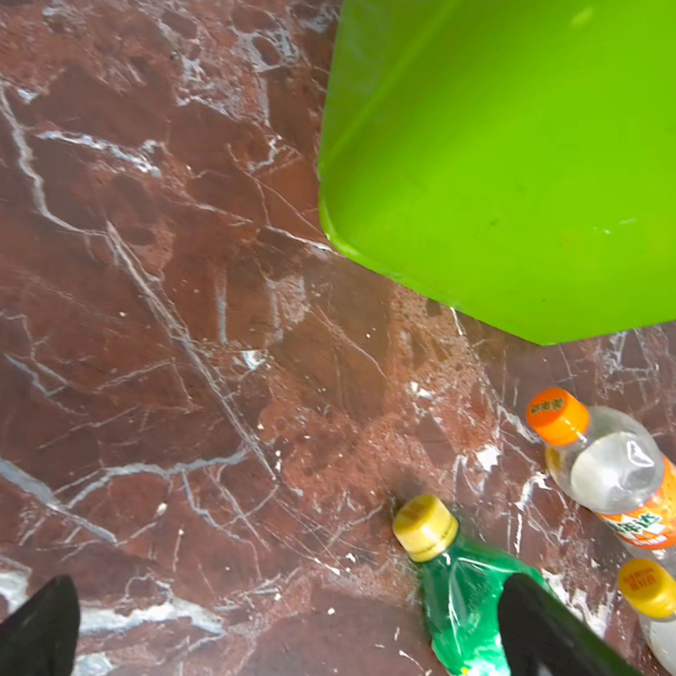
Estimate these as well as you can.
<question>If this image were projected onto a thin translucent screen, which side of the green bottle at (464, 569) would the orange-capped bottle at (612, 469) seem to be on, left or right, to someone standing beside the projector?
A. left
B. right</question>
<answer>B. right</answer>
<question>Counting pixel columns from the left edge, does the orange-capped bottle at (612, 469) sit in a higher-numbered column than the green bottle at (464, 569)?
A. yes
B. no</question>
<answer>A. yes</answer>
